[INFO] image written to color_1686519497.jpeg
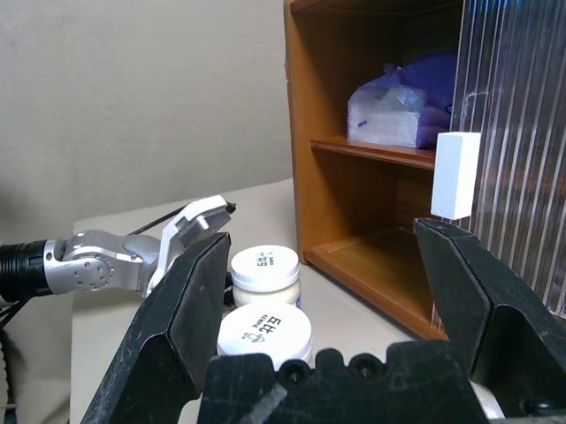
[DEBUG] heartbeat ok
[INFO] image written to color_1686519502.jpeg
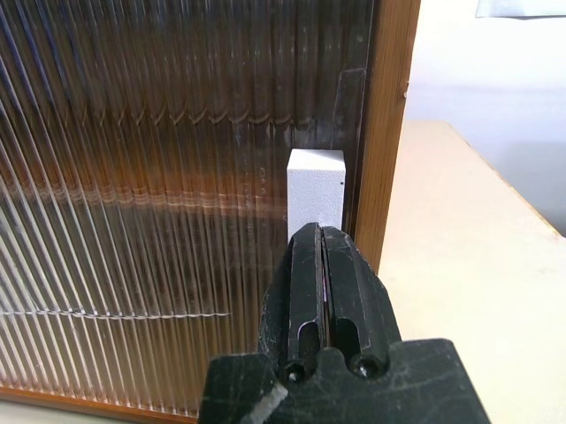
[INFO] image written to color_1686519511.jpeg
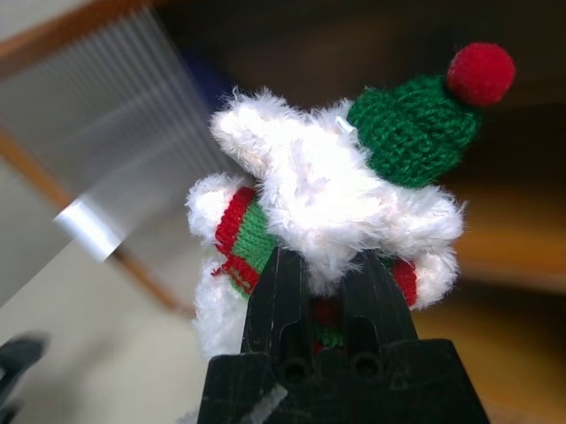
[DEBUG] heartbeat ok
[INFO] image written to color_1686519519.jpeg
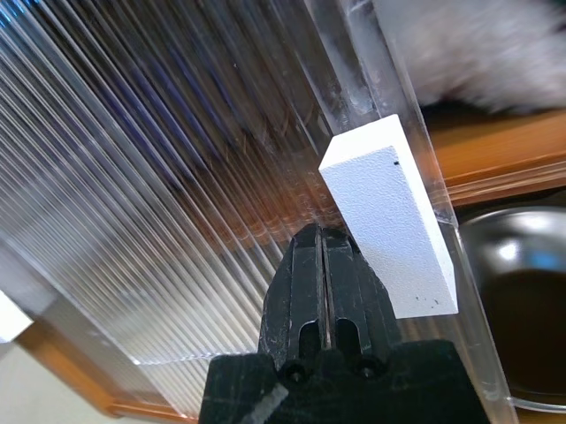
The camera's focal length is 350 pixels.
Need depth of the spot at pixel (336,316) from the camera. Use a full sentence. The z-distance from the camera to the spot at pixel (336,316) is 72 mm.
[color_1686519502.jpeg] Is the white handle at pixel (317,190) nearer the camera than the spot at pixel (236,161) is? yes
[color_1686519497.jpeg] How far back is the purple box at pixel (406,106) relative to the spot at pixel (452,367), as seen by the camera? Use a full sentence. Relative to the camera, the purple box at pixel (406,106) is deeper than the spot at pixel (452,367) by 248 mm.
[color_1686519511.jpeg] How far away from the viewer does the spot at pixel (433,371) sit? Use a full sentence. Relative to the camera, the spot at pixel (433,371) sits at a depth of 63 mm.
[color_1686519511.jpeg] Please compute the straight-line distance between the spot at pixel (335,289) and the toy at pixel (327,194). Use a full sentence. A string stretched from the spot at pixel (335,289) to the toy at pixel (327,194) would measure 25 mm.
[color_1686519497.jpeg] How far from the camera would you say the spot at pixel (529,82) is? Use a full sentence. The distance from the camera to the spot at pixel (529,82) is 191 mm.
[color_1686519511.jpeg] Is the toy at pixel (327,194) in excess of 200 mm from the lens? no
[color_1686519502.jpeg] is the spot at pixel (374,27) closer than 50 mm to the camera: no
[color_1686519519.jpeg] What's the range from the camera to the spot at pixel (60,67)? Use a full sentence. The spot at pixel (60,67) is at a depth of 139 mm.
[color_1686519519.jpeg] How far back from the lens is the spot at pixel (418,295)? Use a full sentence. The depth of the spot at pixel (418,295) is 99 mm.
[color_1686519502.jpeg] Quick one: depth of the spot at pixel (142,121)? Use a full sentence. The scene depth at the spot at pixel (142,121) is 131 mm.
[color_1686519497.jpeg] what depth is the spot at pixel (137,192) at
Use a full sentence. The z-distance from the camera to the spot at pixel (137,192) is 855 mm.
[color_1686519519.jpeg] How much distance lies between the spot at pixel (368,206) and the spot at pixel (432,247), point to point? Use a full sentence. The straight-line distance between the spot at pixel (368,206) and the spot at pixel (432,247) is 20 mm.
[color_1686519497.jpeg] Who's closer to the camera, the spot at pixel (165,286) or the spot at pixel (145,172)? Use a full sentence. Looking at the spot at pixel (165,286) and the spot at pixel (145,172), what sits nearer the lens is the spot at pixel (165,286).
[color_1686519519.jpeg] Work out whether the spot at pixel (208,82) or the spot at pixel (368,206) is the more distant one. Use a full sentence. Of the spot at pixel (208,82) and the spot at pixel (368,206), the camera is farther from the spot at pixel (208,82).
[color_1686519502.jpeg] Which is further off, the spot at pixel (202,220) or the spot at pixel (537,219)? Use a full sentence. Looking at the spot at pixel (202,220) and the spot at pixel (537,219), the one further back is the spot at pixel (537,219).
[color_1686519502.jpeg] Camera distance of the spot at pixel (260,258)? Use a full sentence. Looking through the camera, the spot at pixel (260,258) is about 152 mm away.
